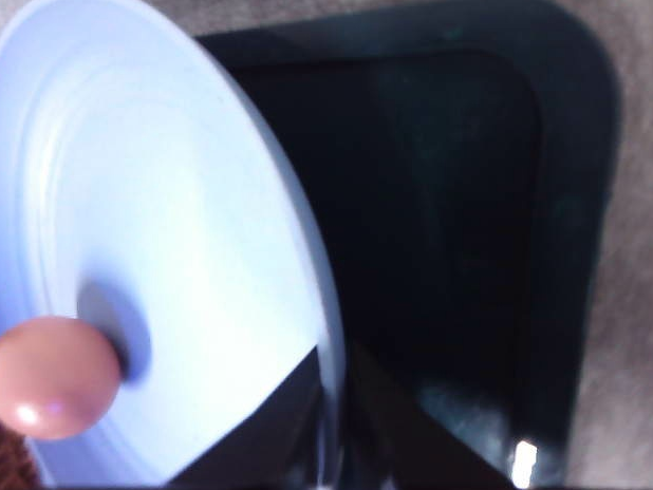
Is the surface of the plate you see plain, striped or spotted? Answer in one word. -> Plain
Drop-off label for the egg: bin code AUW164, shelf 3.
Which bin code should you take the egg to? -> The egg should go to bin AUW164.
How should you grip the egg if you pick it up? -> Gently, with light, even pressure.
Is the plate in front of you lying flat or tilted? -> The plate is tilted.
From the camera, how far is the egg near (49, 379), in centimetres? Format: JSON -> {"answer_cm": 16.7}
